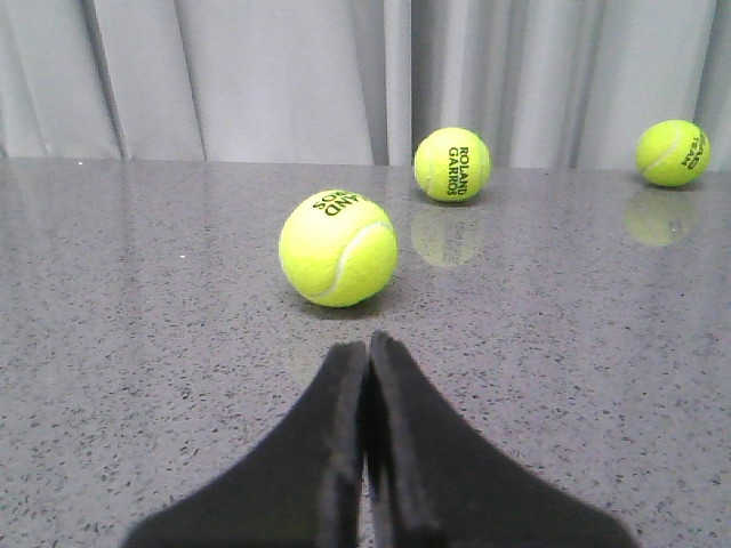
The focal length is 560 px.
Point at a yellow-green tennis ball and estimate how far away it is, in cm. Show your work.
Pixel: (338, 250)
Edges: (311, 196), (364, 300)
Apparent span = sqrt((364 - 311)**2 + (300 - 196)**2) = 117 px
Real span ~ 6.6 cm
Distance = focal length * real span / apparent span = 560 * 6.6 / 117 = 31.6 cm
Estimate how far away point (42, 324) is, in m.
0.32
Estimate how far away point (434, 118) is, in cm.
65.4
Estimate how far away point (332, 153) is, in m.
0.66
